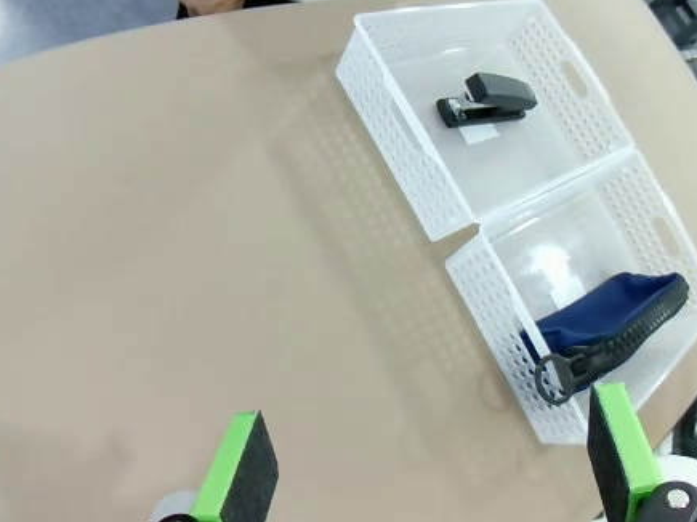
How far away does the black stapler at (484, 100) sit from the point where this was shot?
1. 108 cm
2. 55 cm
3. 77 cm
2. 55 cm
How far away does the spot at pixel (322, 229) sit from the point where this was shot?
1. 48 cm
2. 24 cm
1. 48 cm
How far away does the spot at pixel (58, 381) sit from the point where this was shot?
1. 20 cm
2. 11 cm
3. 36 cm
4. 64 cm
3. 36 cm
